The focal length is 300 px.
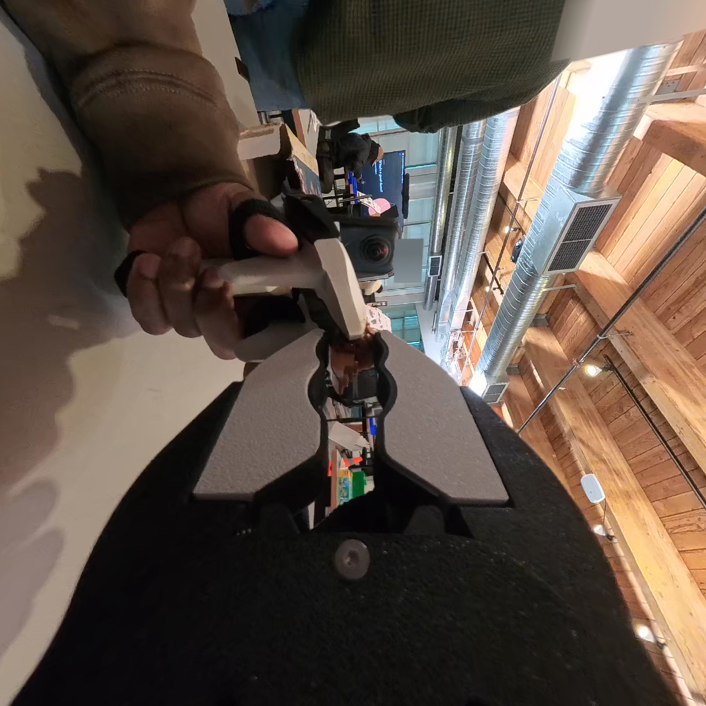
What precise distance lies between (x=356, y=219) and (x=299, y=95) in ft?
1.70

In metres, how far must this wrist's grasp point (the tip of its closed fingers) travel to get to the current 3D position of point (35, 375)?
0.15

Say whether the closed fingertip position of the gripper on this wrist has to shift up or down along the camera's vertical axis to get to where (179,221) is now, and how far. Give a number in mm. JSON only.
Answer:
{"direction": "up", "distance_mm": 72}

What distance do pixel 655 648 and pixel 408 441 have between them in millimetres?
4908

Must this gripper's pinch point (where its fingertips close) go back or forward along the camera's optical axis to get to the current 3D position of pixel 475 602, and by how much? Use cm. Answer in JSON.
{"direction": "back", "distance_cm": 9.9}

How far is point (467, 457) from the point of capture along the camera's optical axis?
0.238ft

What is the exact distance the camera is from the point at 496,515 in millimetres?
61

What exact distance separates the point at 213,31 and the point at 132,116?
347 mm

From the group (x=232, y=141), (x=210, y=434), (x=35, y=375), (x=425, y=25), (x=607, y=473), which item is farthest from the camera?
(x=607, y=473)

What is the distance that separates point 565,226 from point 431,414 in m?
3.00

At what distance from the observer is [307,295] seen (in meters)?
0.18

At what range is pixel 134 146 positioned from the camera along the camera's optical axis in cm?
16.9

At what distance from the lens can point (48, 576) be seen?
142 mm

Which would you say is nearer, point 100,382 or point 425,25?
point 100,382

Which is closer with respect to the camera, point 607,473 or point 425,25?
point 425,25

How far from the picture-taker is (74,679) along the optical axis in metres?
0.04

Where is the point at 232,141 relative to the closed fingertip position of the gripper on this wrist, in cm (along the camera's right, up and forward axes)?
(-8.0, 13.3, 5.4)

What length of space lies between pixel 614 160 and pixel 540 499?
3.07m

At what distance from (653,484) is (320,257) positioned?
4079 mm

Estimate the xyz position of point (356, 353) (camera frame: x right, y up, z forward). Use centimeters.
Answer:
(0.1, 0.0, 12.6)

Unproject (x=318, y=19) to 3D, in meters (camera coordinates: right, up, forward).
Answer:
(-0.052, 0.507, 0.450)

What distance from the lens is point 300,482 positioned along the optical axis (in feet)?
0.23

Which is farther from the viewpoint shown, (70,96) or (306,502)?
(70,96)

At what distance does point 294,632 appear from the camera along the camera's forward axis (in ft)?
0.14

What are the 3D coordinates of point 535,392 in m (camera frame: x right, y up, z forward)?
(2.859, -0.626, 4.648)

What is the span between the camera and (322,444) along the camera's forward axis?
2.93 inches

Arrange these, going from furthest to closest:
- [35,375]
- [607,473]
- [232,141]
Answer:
[607,473] > [232,141] > [35,375]
